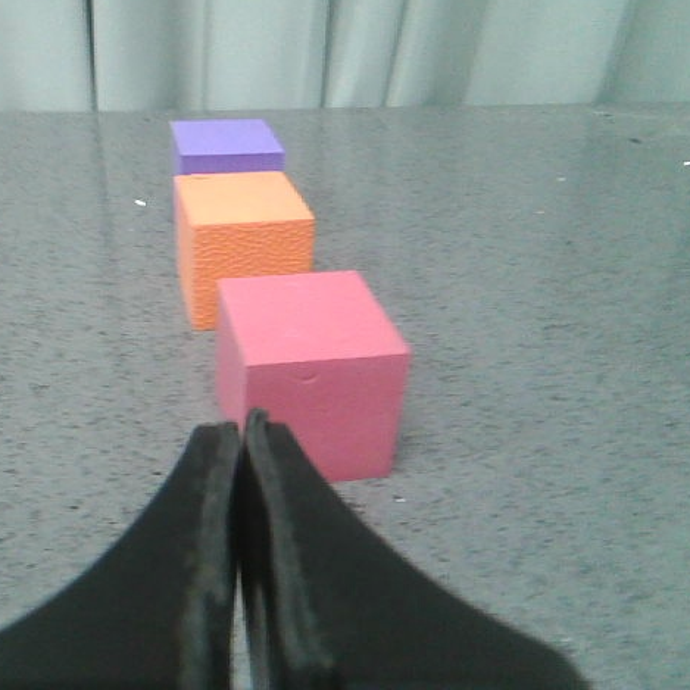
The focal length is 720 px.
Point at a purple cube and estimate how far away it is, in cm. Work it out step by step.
Location: (211, 144)
Edges: (173, 148), (278, 143)
Apparent span = √((278 - 173)² + (148 - 143)²) = 105 px
Real span ≈ 6.2 cm
Distance from the camera = focal length × real span / apparent span = 720 × 6.2 / 105 = 42.5 cm
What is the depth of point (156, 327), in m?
0.37
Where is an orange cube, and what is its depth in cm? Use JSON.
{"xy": [243, 222], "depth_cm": 34.4}
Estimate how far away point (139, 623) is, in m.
0.06
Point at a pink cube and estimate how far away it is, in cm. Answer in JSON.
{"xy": [312, 352], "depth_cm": 25.5}
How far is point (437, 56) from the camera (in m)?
0.68
